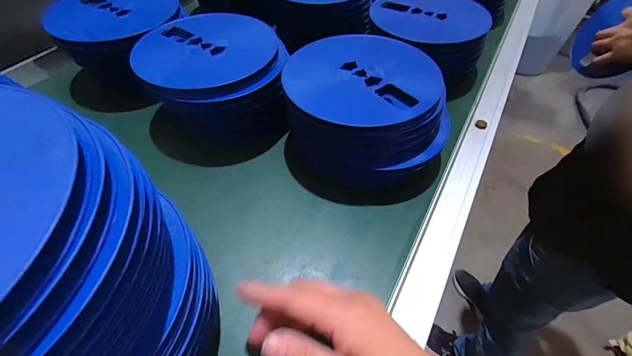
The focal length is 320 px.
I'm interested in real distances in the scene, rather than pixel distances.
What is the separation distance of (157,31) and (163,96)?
0.390 feet

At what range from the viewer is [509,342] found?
3.915 ft

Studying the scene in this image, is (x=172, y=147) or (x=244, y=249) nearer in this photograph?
(x=244, y=249)

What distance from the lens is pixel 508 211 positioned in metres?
1.488

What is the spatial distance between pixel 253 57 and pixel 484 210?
62.91 inches

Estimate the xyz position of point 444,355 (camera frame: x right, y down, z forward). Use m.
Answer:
(0.485, 0.666, 1.187)

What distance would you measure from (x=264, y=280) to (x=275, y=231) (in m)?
0.054

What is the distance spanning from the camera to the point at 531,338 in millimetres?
1154

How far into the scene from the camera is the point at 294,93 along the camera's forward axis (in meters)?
0.330

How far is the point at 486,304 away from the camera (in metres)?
1.198

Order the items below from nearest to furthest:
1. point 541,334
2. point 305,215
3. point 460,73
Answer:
point 305,215 → point 460,73 → point 541,334

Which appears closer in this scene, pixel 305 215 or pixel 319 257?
pixel 319 257

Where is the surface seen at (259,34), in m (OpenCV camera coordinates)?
(-0.073, -0.187, 0.411)

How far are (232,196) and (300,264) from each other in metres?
0.115

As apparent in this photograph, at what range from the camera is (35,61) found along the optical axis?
1.604ft

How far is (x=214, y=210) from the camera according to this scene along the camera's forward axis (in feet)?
1.126

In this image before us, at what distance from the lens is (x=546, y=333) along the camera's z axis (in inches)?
53.94

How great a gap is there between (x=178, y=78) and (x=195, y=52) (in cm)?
5.0

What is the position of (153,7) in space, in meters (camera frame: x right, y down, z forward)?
(-0.236, -0.248, 0.459)

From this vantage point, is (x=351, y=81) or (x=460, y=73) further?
(x=460, y=73)

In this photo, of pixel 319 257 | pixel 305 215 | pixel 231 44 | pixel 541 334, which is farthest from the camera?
pixel 541 334

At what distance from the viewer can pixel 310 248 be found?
1.043ft

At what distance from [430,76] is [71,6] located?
499 mm
